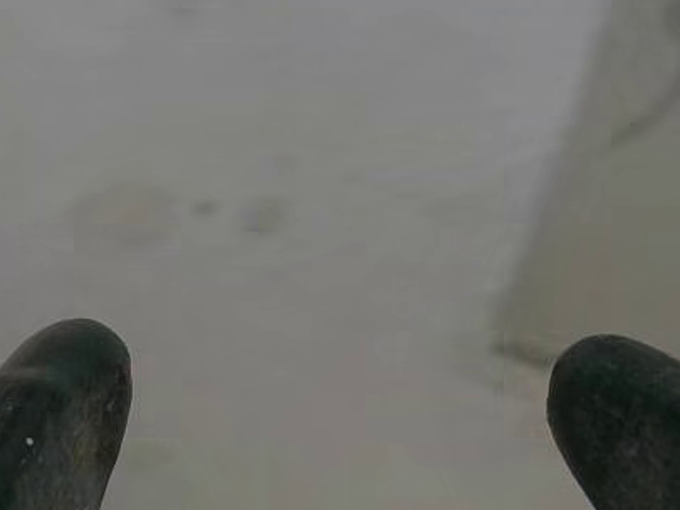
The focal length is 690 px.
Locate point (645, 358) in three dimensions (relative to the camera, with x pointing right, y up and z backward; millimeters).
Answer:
(39, -13, -89)

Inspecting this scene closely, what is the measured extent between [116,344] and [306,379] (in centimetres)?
32.9

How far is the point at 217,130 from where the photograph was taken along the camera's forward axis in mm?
419

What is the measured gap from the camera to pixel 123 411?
0.098m

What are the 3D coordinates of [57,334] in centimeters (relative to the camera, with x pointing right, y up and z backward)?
(-3.8, -1.1, -9.0)

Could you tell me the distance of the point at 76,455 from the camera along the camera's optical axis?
0.077 meters

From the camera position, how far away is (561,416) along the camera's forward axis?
101mm

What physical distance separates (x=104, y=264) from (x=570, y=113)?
300 mm

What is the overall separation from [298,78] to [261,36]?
0.034m

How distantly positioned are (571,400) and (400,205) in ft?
0.967

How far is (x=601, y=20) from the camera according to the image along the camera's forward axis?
0.345 m

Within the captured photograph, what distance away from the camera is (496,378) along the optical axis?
379mm

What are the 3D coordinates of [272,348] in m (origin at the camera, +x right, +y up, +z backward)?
(-0.041, -0.058, -0.423)

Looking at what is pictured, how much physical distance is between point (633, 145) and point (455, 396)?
0.523ft

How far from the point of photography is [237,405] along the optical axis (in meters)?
0.435

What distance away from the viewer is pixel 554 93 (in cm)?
35.5

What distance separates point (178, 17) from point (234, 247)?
0.143m

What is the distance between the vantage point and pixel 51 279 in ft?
1.546
